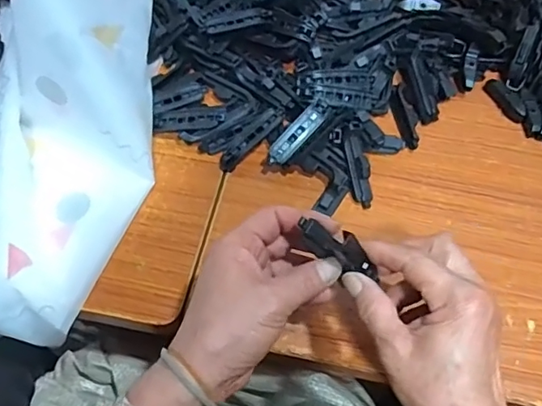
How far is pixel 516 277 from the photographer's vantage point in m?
0.442

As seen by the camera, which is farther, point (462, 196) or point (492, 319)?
point (462, 196)

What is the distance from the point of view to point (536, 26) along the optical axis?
523mm

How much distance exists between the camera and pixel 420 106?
0.514 m

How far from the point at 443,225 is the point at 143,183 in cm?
26.7

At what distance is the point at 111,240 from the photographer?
0.454m

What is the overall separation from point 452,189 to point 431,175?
2.3cm

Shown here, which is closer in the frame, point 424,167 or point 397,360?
point 397,360

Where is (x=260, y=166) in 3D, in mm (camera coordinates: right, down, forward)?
(-10, -34, 493)

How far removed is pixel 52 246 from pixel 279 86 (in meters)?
0.249

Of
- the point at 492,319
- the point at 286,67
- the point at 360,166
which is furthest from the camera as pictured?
the point at 286,67

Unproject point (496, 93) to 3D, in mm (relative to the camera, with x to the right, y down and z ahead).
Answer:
(227, -111, 528)

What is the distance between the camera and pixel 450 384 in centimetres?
28.4

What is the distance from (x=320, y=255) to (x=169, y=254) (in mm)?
151

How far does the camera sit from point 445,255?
1.090ft

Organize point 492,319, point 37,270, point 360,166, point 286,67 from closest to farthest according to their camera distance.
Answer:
point 492,319
point 37,270
point 360,166
point 286,67

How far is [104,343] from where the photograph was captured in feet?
1.822

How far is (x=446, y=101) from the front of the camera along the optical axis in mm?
531

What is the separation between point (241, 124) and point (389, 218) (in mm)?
161

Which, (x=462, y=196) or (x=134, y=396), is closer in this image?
(x=134, y=396)

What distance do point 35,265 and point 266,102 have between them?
0.807 ft

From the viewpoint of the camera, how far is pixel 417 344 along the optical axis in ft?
0.978

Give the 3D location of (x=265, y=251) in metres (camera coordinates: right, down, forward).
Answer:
(-0.004, 0.034, 0.359)
